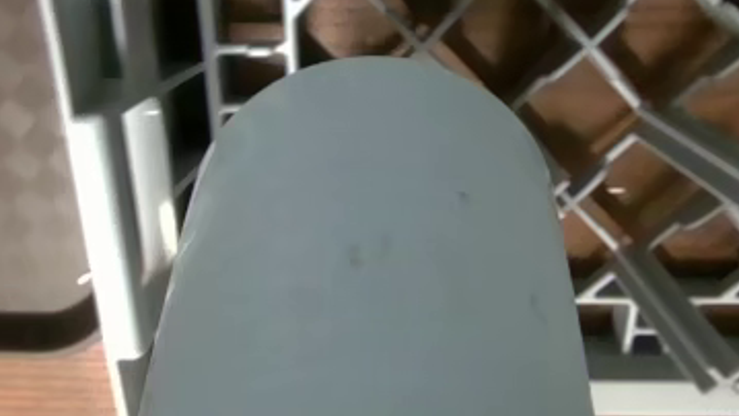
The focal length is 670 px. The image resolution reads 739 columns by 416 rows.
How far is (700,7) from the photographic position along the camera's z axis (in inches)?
9.11

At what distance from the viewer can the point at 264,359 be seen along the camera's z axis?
2.95 inches

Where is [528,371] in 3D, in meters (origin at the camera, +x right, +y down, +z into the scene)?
(0.019, 0.019, 0.079)

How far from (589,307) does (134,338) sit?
0.592ft

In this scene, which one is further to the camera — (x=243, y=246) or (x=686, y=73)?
(x=686, y=73)

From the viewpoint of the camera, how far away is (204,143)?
240 millimetres

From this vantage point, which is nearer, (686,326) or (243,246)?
(243,246)

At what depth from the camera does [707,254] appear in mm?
265

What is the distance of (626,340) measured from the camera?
0.861 feet

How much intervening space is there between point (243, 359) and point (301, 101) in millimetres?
45

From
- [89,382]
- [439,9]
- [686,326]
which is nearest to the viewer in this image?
[686,326]

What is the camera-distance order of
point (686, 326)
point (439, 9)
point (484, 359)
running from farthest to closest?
1. point (439, 9)
2. point (686, 326)
3. point (484, 359)

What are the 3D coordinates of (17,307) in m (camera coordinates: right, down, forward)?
(-0.152, 0.043, 0.279)

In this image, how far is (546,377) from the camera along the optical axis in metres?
0.08

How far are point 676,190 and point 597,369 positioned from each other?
0.07m

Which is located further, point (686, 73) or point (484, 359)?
point (686, 73)

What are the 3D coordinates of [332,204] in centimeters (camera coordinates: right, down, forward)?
(-0.5, 0.0, 8.8)

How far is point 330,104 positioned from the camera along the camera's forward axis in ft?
0.34

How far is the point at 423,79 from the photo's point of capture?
4.27 inches

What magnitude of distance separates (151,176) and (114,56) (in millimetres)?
33

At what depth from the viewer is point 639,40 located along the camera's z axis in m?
0.24

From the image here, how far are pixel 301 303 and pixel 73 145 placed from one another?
0.320ft
